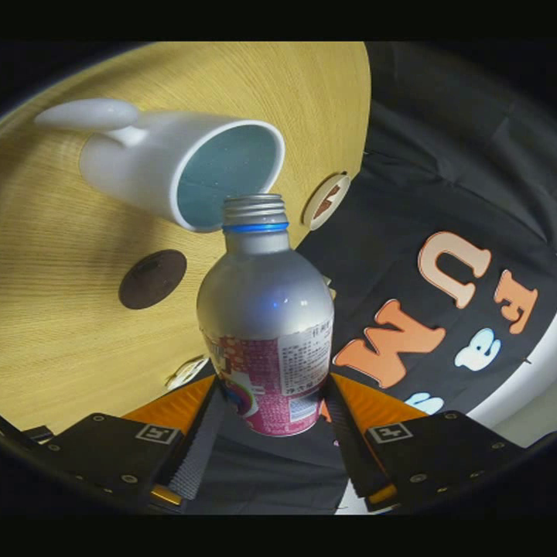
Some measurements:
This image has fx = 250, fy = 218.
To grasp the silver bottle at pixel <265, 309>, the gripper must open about 63 millimeters.
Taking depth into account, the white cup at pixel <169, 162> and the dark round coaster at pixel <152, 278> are 219 millimeters apart.
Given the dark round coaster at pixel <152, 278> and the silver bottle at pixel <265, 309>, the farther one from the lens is the dark round coaster.
